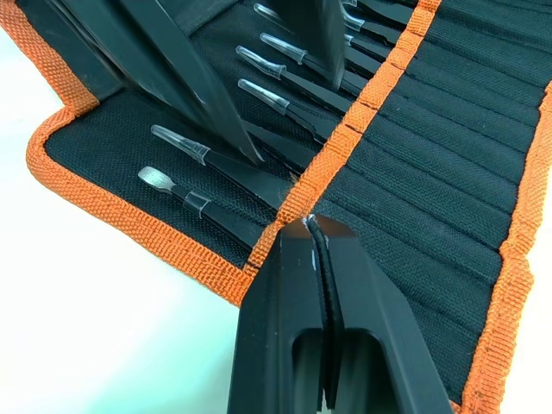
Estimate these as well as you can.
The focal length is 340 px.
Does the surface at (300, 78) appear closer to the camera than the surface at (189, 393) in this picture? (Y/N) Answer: N
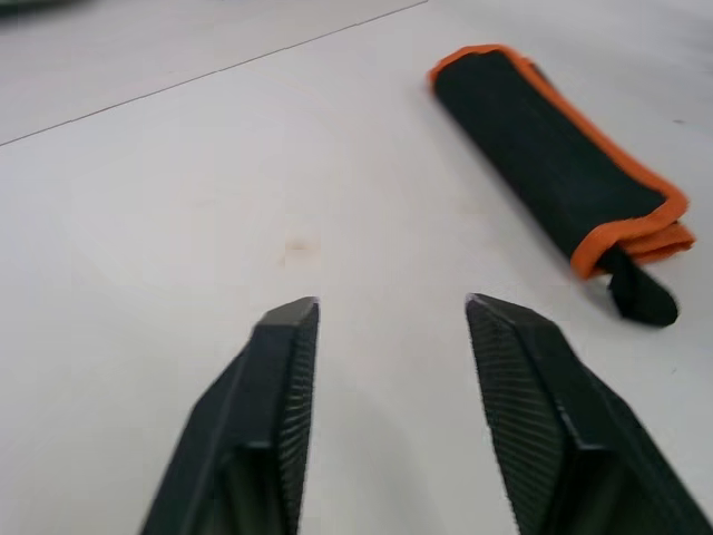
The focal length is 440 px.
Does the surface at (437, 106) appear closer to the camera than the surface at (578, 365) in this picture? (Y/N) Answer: N
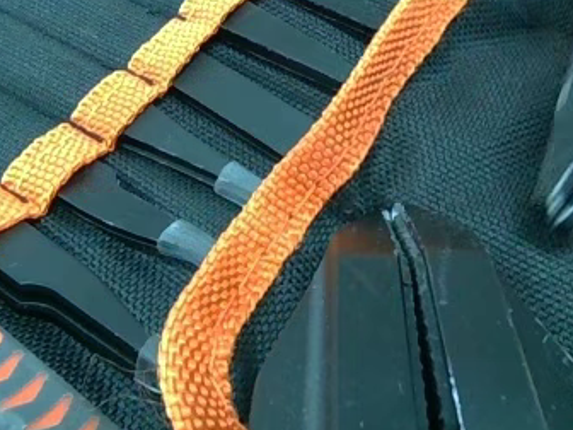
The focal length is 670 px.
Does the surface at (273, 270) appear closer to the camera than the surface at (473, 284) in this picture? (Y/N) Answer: N
